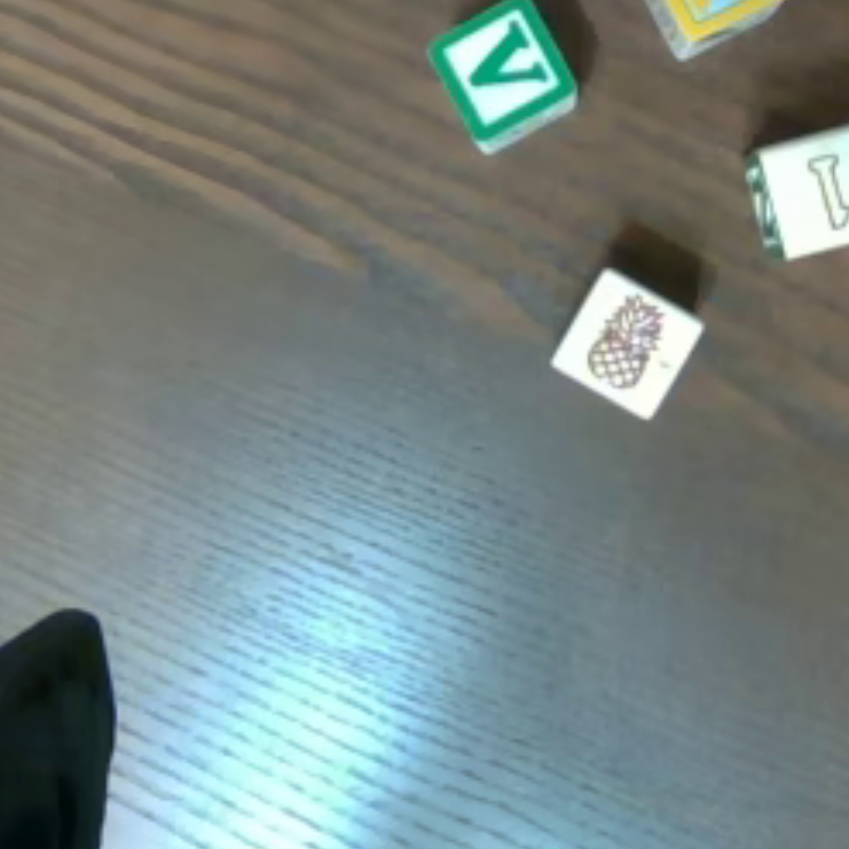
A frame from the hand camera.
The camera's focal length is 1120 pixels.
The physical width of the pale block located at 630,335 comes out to 30 mm.
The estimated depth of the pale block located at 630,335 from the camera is 292 mm.
